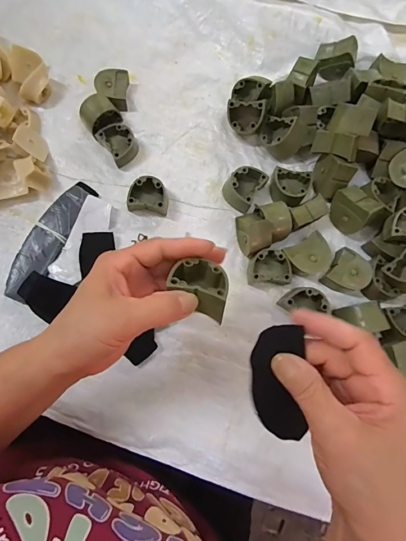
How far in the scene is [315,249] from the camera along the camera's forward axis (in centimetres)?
41.0

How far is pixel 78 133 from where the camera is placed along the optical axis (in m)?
0.441

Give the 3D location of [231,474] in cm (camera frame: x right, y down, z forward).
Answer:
(2.6, 19.6, 35.2)

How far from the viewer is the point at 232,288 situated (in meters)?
0.416

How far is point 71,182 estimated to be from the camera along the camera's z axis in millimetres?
422

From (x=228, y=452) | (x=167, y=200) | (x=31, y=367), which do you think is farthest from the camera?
(x=167, y=200)

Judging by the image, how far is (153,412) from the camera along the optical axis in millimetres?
371

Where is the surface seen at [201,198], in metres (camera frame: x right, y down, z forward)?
(-0.003, -0.090, 0.433)

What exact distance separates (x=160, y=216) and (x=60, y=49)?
0.924 feet

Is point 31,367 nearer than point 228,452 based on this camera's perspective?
Yes

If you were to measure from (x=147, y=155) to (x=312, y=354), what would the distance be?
1.046 feet

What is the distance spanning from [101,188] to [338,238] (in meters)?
0.299

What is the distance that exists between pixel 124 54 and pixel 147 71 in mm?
43

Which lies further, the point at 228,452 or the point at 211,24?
the point at 211,24

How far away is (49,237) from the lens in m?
0.400

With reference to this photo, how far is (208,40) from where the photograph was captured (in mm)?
480

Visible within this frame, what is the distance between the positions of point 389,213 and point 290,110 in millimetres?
170

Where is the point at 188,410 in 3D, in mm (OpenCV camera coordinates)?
(-17, 146, 375)

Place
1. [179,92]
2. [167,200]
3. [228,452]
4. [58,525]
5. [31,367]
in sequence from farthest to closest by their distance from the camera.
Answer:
[179,92] > [167,200] > [228,452] > [31,367] > [58,525]

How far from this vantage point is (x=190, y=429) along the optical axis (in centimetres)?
36.9

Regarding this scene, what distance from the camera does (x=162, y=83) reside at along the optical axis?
46.7 centimetres

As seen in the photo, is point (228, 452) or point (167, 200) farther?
point (167, 200)

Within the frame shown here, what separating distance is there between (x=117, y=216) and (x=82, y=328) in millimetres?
222
